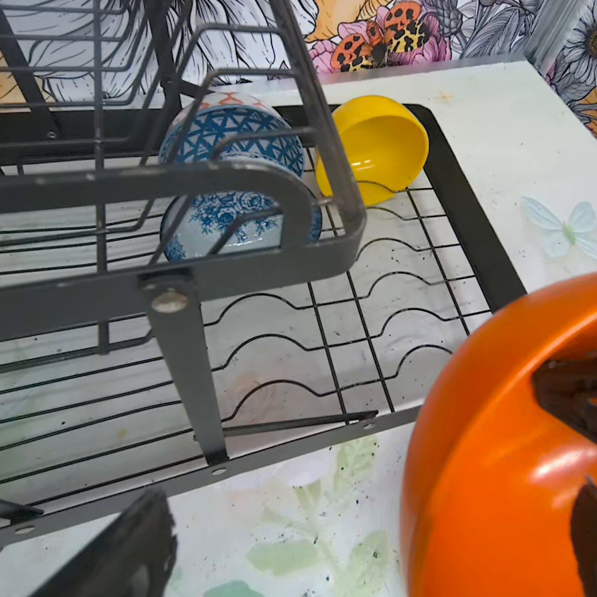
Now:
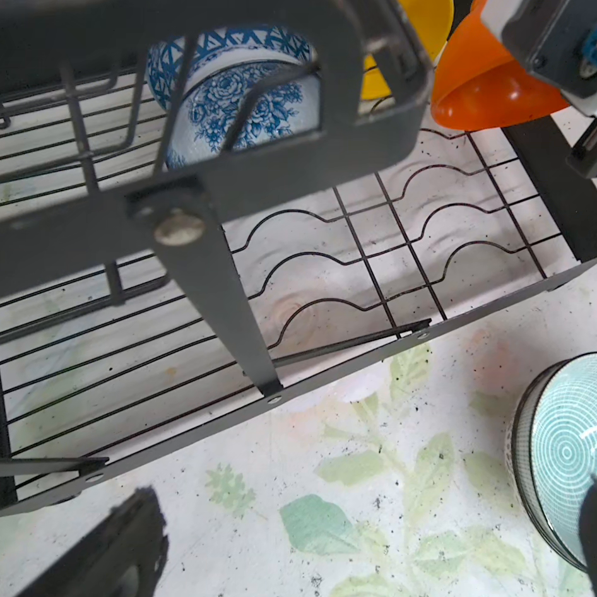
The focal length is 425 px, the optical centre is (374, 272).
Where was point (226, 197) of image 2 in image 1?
[207, 284]
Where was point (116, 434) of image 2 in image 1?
[52, 490]
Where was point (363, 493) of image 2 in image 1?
[292, 586]
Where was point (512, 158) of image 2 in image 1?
[470, 274]
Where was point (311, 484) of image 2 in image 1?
[241, 569]
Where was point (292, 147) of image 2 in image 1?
[259, 257]
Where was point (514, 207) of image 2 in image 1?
[467, 318]
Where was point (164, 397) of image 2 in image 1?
[110, 458]
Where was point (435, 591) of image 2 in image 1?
out of view
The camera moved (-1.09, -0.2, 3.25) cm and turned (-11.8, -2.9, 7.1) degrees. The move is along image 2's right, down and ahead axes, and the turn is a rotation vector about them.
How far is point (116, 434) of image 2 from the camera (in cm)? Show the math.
In image 1: (52, 490)
Lens distortion: small, but non-square pixels can throw off triangulation
Depth by eye ≈ 27.2 cm
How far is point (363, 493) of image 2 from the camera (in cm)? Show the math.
In image 1: (292, 586)
Lens distortion: small, but non-square pixels can throw off triangulation
Depth by eye ≈ 28.2 cm
